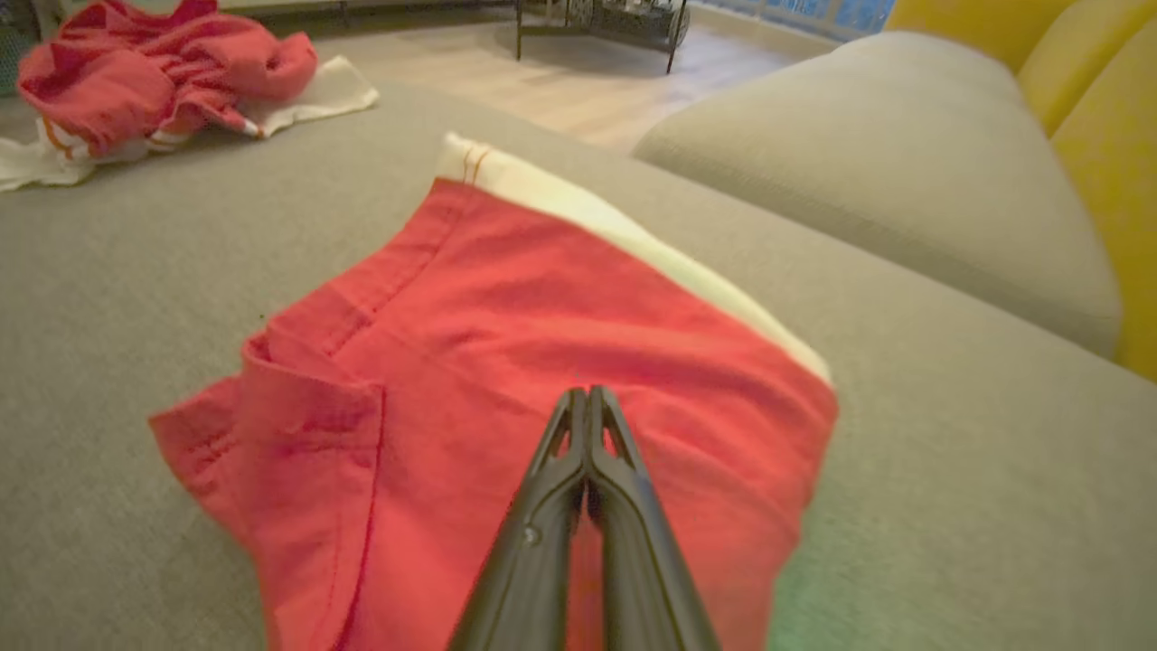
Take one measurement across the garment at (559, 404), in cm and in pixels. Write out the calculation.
True size: about 17.9 cm
Edge pixels: (179, 404), (836, 404)
Size in pixels = 836 - 179 = 657 px
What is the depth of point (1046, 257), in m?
0.424
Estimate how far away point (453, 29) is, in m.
2.170
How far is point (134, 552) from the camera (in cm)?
12.6
